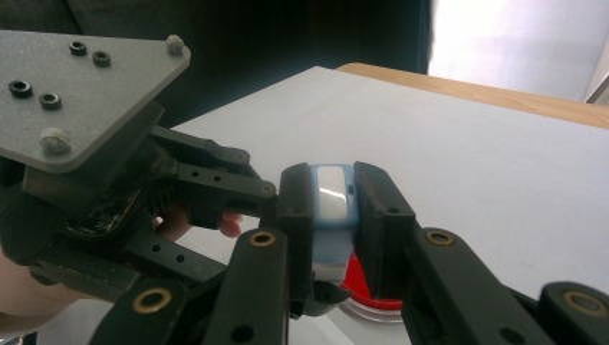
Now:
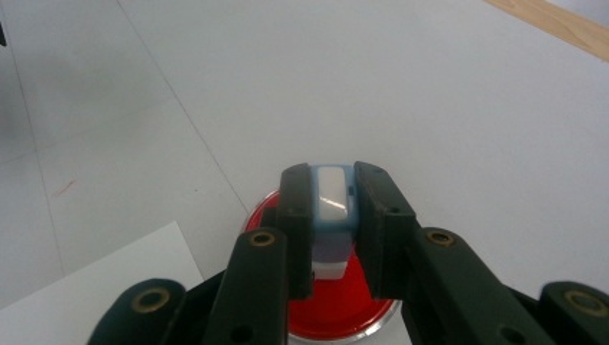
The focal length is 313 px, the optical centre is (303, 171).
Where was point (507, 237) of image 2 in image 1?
[510, 234]
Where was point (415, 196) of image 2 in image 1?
[437, 221]
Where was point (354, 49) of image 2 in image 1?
[367, 142]
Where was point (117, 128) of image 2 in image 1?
hidden
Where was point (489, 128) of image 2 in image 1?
[476, 171]
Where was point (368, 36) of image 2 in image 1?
[375, 132]
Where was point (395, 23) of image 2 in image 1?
[391, 121]
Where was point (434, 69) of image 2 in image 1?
[427, 143]
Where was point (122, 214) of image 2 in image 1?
hidden
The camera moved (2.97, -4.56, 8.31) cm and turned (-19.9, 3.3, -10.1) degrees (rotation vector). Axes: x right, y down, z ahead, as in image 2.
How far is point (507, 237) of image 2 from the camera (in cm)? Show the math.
Same point in image 1: (510, 234)
Lens distortion: small
With the camera's turn undone = (510, 234) rotated by (19.9, -3.3, 10.1) degrees = (476, 156)
Disparity in y = 156 - 237 = -81 px
Pixels from centre = 156 - 171 = -15 px
Depth = (focal length * move down - pixels from centre * move ahead) / disparity = (313 * (-4.56) - (-15) * 8.31) / (-81) = (-1427.28 - (-124.65)) / (-81) = -1302.63 / (-81) = 16.1 cm
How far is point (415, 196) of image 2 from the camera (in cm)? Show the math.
Same point in image 1: (437, 221)
Lens distortion: small
With the camera's turn undone = (437, 221) rotated by (19.9, -3.3, 10.1) degrees = (414, 133)
Disparity in y = 133 - 196 = -63 px
Pixels from centre = 133 - 171 = -38 px
Depth = (focal length * move down - pixels from centre * move ahead) / disparity = (313 * (-4.56) - (-38) * 8.31) / (-63) = (-1427.28 - (-315.78)) / (-63) = -1111.5 / (-63) = 17.6 cm
